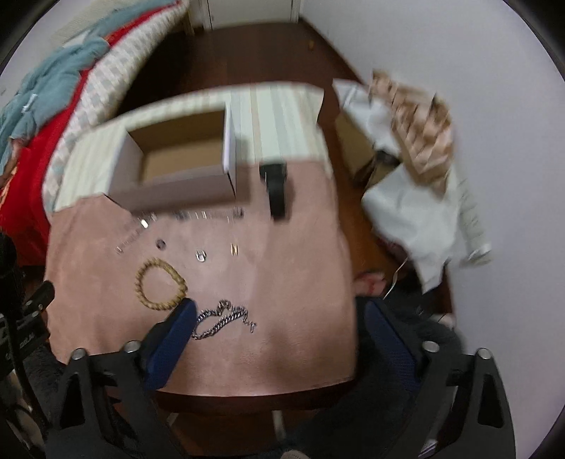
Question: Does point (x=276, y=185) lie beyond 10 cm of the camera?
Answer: yes

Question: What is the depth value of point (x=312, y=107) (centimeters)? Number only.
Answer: 37.3

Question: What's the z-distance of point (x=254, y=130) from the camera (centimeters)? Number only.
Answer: 31.5

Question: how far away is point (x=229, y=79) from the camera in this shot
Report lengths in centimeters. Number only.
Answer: 93.5

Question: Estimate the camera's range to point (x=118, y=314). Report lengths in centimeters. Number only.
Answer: 23.2

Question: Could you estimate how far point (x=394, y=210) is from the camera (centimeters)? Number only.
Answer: 59.2

